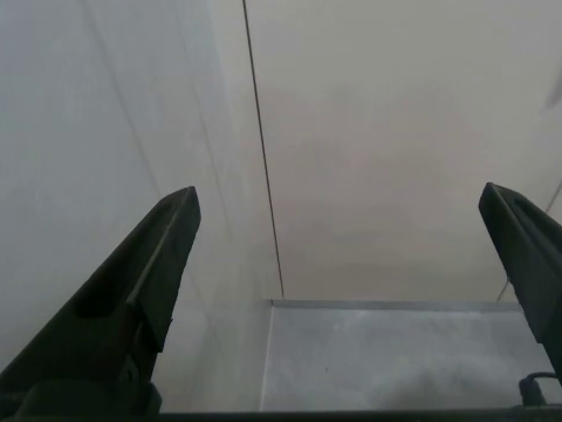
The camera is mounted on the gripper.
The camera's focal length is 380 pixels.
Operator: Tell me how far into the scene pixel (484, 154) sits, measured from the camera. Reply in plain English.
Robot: Somewhere near 417 mm.
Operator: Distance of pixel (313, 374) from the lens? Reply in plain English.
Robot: I'd say 660 mm.
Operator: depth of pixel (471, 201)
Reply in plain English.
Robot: 468 mm from the camera.
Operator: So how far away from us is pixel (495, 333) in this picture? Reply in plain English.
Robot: About 668 mm.
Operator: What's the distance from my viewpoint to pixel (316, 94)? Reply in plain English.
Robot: That's 404 mm.
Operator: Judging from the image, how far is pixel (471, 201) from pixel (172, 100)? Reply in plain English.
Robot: Looks like 375 mm.
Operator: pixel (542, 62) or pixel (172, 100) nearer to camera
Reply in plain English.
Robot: Pixel (172, 100) is closest.
